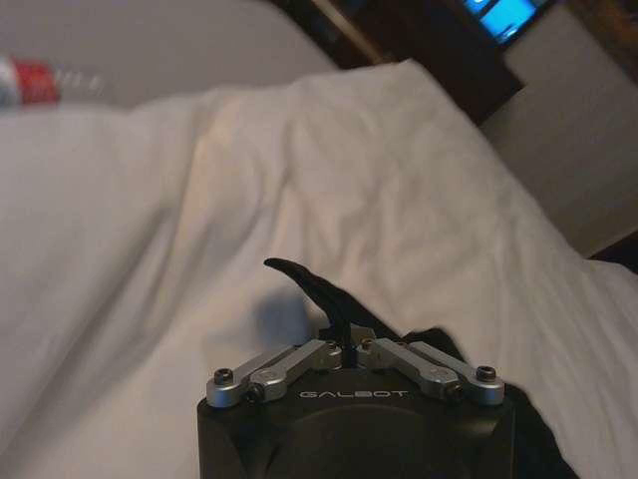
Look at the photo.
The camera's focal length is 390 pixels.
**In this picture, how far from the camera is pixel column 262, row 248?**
285 mm.

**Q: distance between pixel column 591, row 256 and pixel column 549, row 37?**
1731 mm.

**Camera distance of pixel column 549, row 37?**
2721 mm.

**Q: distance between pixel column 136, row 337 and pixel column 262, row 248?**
111 mm.

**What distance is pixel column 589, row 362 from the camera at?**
614 mm.

